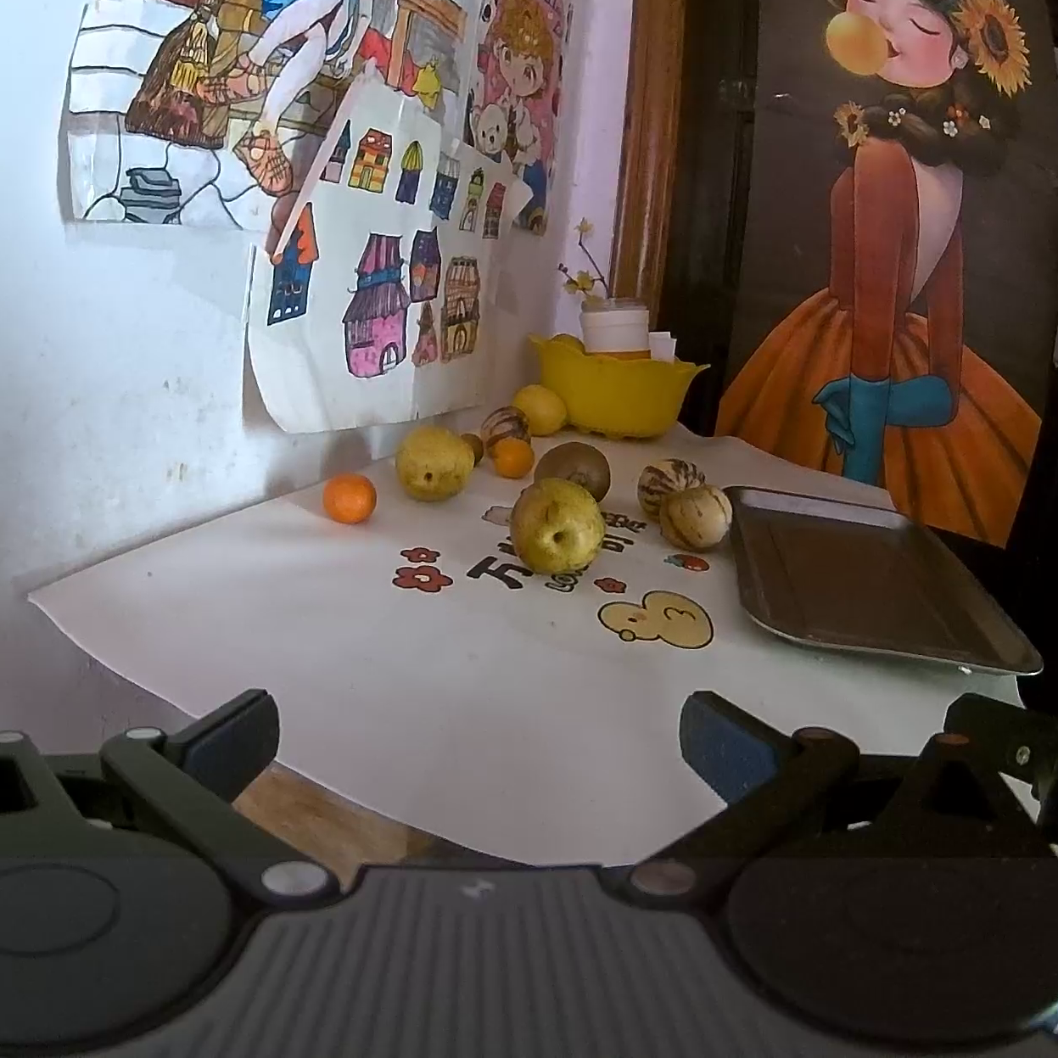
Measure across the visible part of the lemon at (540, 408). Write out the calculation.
Physical size: about 6.1 cm
Edges: (525, 386), (557, 431)
Size in pixels = sqrt((557 - 525)^2 + (431 - 386)^2) = 55 px
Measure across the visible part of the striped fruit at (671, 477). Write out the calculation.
Physical size: about 4.9 cm
Edges: (639, 502), (691, 463)
Size in pixels = sqrt((691 - 639)^2 + (502 - 463)^2) = 65 px
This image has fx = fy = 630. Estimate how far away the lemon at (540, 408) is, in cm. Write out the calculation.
Depth = focal length * physical size / size in pixels = 630 * 6.1 / 55 = 69.9 cm
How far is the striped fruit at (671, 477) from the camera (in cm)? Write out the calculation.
Depth = focal length * physical size / size in pixels = 630 * 4.9 / 65 = 47.5 cm
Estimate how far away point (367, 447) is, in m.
0.51
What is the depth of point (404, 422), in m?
0.55
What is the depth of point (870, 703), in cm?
25.4
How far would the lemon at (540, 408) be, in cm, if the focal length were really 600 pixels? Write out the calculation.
Depth = focal length * physical size / size in pixels = 600 * 6.1 / 55 = 66.5 cm
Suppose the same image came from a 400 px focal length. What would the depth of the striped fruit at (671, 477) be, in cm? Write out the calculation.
Depth = focal length * physical size / size in pixels = 400 * 4.9 / 65 = 30.2 cm
